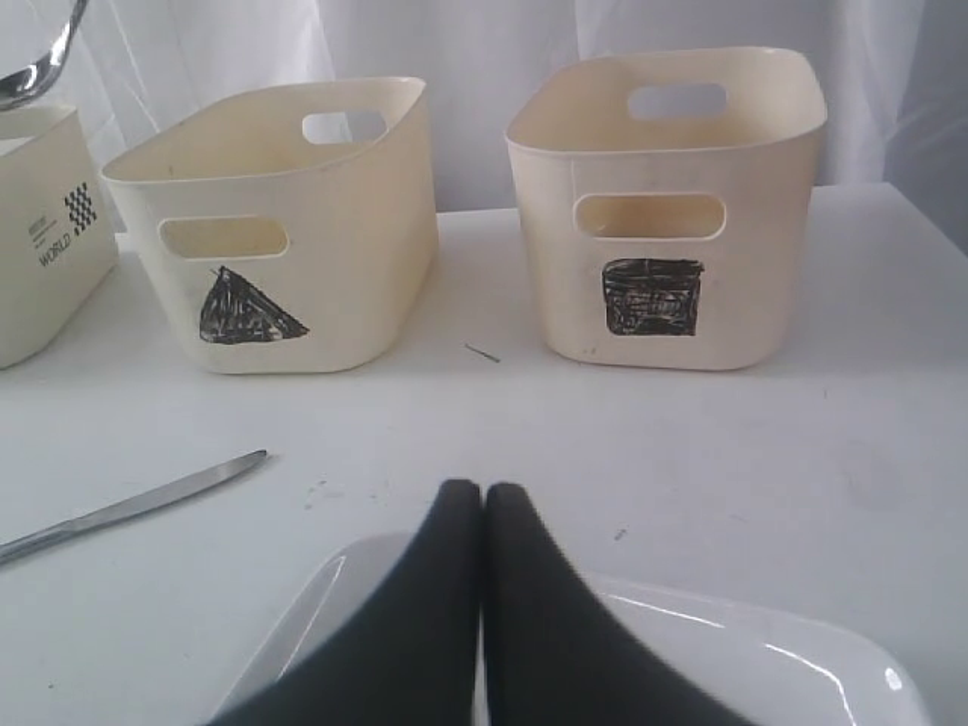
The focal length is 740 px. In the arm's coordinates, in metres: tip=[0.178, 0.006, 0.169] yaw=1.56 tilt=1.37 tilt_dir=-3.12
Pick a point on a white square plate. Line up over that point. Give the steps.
White square plate: pixel (726, 652)
Going straight down, the gripper lands: below the image
Gap right in the image ~ 0.076 m
Gap up in the image ~ 0.117 m
Image right, in the arm's axes = (cos(yaw), sin(yaw)) = (cos(1.56), sin(1.56)) = (0.011, 1.000)
Image up, in the arm's axes = (-sin(yaw), cos(yaw)) = (-1.000, 0.011)
Move = gap right * image right + gap up * image up = 0.076 * (0.011, 1.000) + 0.117 * (-1.000, 0.011) = (-0.116, 0.077) m
New position = tip + move = (0.178, 0.006) + (-0.116, 0.077) = (0.062, 0.083) m
Length of the move = sqrt((-0.116)**2 + 0.077**2) = 0.139 m
Lined up already (within 0.02 m)? 0.139 >= 0.02, so no
